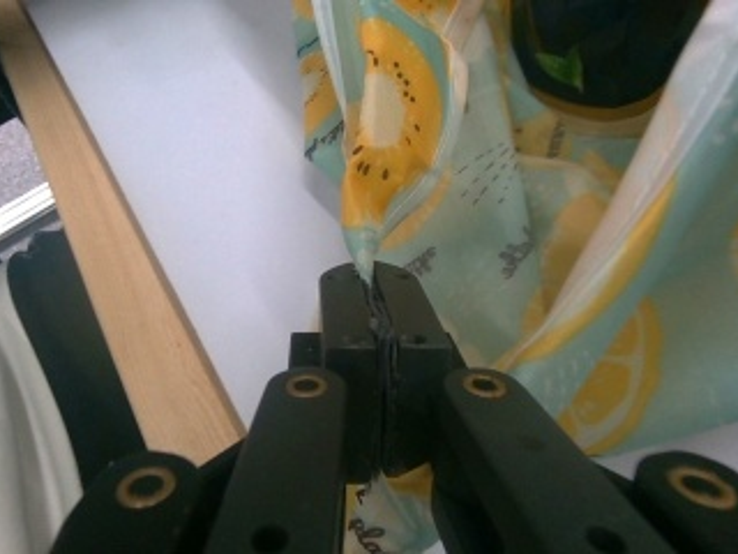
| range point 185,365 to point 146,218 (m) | 0.07 |
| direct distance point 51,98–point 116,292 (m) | 0.14 |
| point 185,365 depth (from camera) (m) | 0.16 |
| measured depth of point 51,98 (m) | 0.25 |
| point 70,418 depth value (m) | 0.25 |
